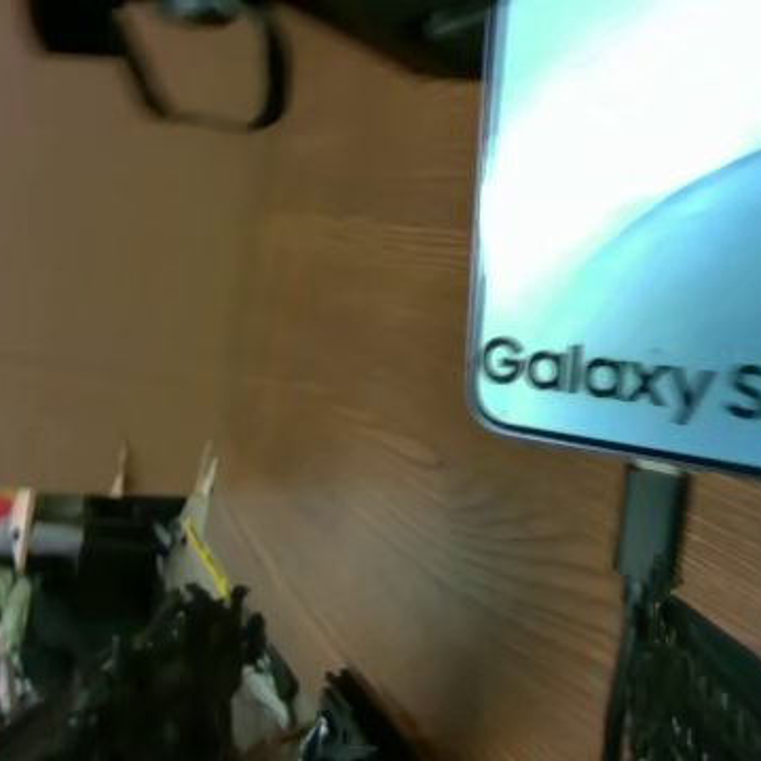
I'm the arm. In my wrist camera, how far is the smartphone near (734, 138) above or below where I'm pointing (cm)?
up by 6.0 centimeters
